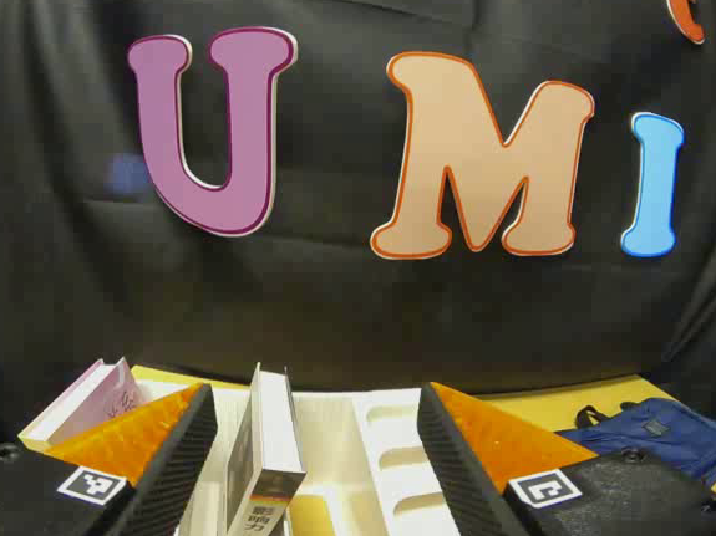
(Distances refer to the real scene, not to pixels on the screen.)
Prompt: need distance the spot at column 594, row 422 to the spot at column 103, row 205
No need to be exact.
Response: Estimated: 0.92 m.

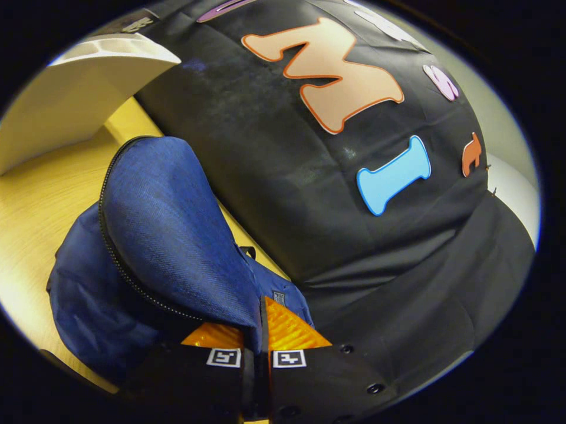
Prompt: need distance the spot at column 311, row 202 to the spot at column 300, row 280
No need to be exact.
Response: Estimated: 0.32 m.

